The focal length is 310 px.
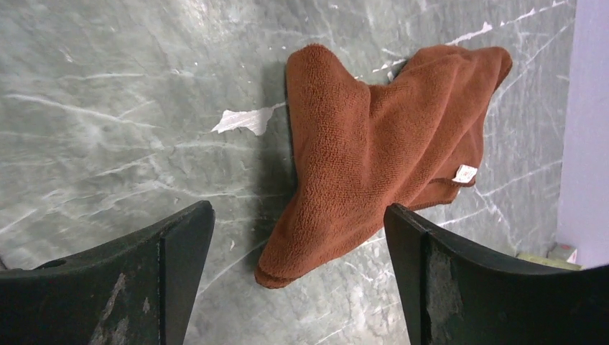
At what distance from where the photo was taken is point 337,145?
0.549 feet

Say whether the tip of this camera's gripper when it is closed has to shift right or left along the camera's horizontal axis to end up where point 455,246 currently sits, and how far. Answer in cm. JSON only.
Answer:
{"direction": "right", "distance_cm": 4.7}

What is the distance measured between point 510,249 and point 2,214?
1.901 feet

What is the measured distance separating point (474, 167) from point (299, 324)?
22.2 cm

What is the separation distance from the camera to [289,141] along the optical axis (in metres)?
0.20

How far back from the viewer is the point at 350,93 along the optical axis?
0.567ft

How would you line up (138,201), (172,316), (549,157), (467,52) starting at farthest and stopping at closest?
(549,157)
(467,52)
(138,201)
(172,316)

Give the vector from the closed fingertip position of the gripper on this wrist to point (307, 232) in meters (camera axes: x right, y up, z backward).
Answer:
(0.004, -0.014, -0.019)

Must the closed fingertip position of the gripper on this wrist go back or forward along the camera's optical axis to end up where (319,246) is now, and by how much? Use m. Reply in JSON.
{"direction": "forward", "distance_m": 0.031}

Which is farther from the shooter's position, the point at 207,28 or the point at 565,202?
the point at 565,202

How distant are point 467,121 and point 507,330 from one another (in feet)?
0.73

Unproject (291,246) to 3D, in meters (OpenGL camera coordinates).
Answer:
(-0.010, -0.042, -0.171)

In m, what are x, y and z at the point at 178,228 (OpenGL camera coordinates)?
(-0.047, -0.020, -0.111)

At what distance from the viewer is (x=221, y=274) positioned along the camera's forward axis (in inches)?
7.47

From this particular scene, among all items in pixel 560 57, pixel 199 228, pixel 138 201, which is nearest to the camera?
pixel 199 228

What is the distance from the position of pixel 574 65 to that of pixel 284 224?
0.59 meters

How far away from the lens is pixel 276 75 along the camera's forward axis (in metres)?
0.19

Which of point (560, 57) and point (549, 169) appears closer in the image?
point (560, 57)

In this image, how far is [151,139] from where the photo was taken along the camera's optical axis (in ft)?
0.50

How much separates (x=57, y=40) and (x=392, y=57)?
0.695 ft

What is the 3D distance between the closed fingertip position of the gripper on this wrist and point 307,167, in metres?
0.03

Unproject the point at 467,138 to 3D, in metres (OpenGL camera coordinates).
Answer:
(0.149, 0.031, -0.292)

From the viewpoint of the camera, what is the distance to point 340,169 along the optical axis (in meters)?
0.17

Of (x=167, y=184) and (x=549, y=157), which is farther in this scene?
(x=549, y=157)

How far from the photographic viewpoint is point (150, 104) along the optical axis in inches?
5.93

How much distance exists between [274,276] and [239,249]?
0.097 feet

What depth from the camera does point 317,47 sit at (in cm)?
16.6
